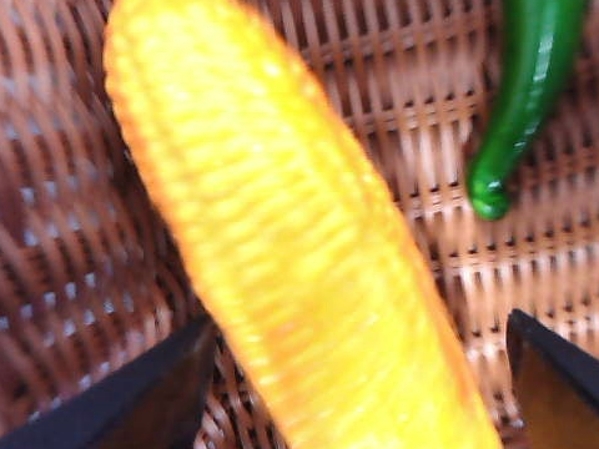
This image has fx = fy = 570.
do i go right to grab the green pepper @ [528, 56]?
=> Yes.
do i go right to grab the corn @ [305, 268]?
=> No.
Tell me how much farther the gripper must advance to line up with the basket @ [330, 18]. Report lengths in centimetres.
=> 5.0 cm.
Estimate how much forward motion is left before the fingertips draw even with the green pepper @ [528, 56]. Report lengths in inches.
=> 1.2 in.
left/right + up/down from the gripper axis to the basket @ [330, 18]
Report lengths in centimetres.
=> Left 0.9 cm and up 6.2 cm.
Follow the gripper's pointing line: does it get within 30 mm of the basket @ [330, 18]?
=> No.
